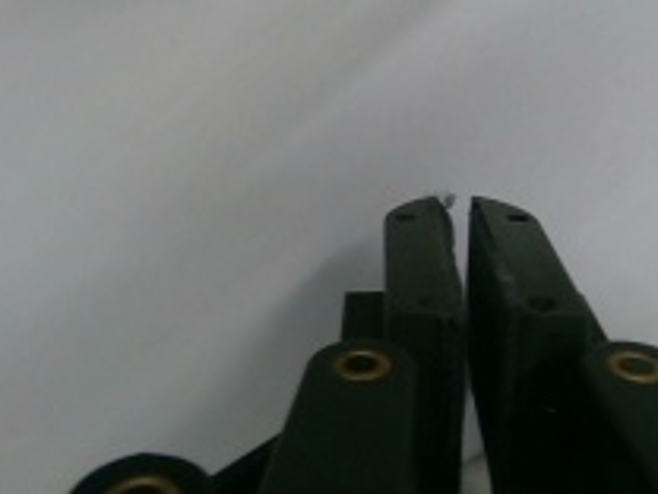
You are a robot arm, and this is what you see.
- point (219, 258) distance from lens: 5.2 in.
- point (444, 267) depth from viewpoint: 3.2 in.
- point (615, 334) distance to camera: 4.5 in.
